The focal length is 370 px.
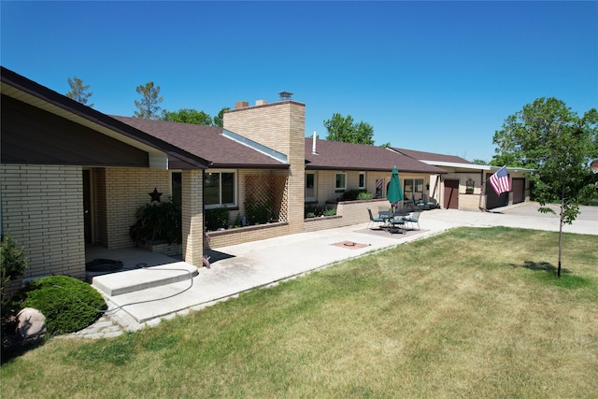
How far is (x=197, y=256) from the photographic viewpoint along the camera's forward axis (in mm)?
9406

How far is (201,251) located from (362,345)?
5.23 metres

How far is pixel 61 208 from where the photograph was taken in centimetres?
738

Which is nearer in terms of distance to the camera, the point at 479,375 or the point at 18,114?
the point at 479,375

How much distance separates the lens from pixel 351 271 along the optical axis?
31.6ft

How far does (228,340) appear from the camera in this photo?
5.70 metres

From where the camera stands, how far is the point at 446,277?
30.5 feet

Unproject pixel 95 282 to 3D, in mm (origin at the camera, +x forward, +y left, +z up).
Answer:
(7746, 4207, -1722)

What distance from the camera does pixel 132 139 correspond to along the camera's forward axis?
313 inches

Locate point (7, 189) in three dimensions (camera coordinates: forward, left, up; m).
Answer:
(6.72, 5.24, 0.18)

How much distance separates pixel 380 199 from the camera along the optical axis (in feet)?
67.6

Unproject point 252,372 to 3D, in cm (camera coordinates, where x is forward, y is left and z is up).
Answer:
(488, 60, -226)

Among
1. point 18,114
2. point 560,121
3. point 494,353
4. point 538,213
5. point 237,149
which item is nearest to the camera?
point 494,353

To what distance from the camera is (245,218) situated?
14375 millimetres

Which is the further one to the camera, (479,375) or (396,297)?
(396,297)

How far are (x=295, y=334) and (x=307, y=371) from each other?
1043 mm

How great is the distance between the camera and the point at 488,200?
2727 centimetres

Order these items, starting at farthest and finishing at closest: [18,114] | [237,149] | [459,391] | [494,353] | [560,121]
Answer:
[560,121] > [237,149] > [18,114] > [494,353] > [459,391]

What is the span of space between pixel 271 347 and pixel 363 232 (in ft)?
35.8

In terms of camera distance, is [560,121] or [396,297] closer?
[396,297]

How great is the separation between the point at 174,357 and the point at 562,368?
5318 millimetres

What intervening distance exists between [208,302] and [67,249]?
3.04m

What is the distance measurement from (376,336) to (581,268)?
8.00 m
